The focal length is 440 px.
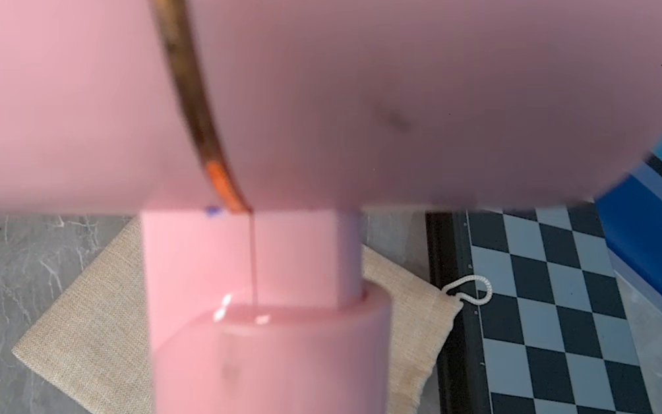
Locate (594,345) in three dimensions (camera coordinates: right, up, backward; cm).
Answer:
(20.5, -10.4, -37.2)

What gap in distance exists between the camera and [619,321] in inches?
15.49

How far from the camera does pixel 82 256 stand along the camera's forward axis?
295mm

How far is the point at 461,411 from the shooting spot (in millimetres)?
320

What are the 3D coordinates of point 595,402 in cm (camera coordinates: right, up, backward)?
(19.4, -13.7, -34.7)

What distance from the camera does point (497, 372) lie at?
32.9cm

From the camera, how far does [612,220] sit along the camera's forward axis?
0.50 metres

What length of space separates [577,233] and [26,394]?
1.481ft

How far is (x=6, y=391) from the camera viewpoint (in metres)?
0.24

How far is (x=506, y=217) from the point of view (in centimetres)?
40.4

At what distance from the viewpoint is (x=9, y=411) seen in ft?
0.78

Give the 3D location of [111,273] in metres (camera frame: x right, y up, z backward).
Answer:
(-0.156, -0.044, -0.295)

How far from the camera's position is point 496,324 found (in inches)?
13.71
